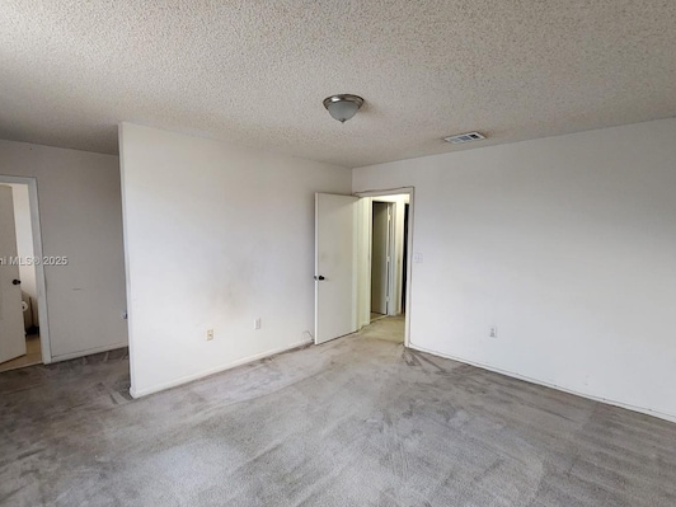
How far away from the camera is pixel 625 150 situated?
119 inches

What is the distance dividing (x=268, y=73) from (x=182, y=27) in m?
0.55

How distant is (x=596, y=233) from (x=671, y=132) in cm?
85

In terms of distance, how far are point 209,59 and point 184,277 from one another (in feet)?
6.62

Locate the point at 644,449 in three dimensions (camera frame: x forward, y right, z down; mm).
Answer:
(2496, 2063, 1329)

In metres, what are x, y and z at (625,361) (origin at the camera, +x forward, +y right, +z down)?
(3.06, 2.36, 0.90)

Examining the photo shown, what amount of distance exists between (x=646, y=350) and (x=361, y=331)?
3.03 meters

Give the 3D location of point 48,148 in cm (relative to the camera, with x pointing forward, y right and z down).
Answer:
(348, -308, -112)

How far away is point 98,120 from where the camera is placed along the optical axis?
2654 mm

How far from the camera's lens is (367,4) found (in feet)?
4.58

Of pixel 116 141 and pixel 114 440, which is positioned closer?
pixel 114 440

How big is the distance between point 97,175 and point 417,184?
12.3ft

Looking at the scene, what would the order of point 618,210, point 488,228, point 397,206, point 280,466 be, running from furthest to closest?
point 397,206, point 488,228, point 618,210, point 280,466

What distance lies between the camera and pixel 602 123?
2979 millimetres

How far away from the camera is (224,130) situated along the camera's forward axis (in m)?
3.01

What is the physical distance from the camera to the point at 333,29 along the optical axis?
1557 mm

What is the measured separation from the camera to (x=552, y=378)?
341 centimetres

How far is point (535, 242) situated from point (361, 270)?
235cm

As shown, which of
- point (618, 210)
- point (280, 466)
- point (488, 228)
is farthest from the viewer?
point (488, 228)

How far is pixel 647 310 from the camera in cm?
297

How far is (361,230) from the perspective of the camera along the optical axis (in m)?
5.13

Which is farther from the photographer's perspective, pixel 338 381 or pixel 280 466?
pixel 338 381
